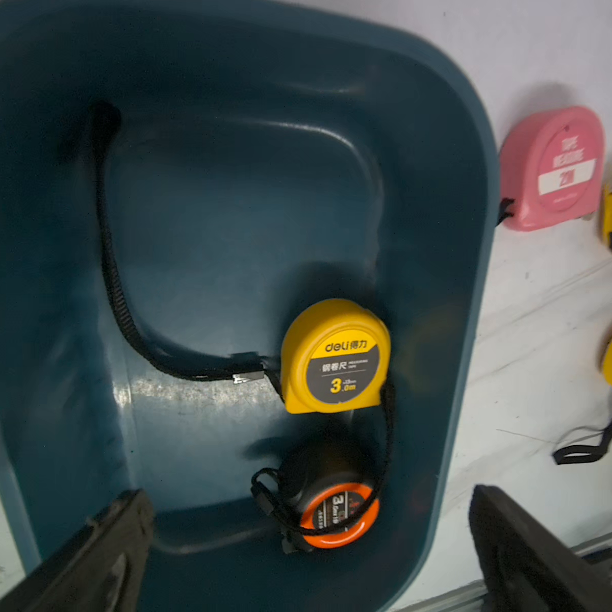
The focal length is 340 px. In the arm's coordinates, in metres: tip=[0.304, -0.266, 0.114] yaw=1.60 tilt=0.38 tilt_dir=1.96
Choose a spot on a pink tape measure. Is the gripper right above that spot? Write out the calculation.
Pink tape measure: at (554, 149)
Where the gripper would land: (233, 352)
Gap right in the image ≈ 0.169 m
Gap up in the image ≈ 0.091 m
Image right, in the arm's axes = (cos(yaw), sin(yaw)) = (cos(1.60), sin(1.60)) = (-0.029, 1.000)
Image up, in the arm's axes = (-sin(yaw), cos(yaw)) = (-1.000, -0.029)
Move = gap right · image right + gap up · image up = 0.169 · (-0.029, 1.000) + 0.091 · (-1.000, -0.029) = (-0.096, 0.166) m
Target = tip + move = (0.304, -0.266) + (-0.096, 0.166) = (0.208, -0.100) m
Distance to move = √((-0.096)² + 0.166²) = 0.192 m
Lined up (within 0.02 m)? 0.192 ≥ 0.02, so no
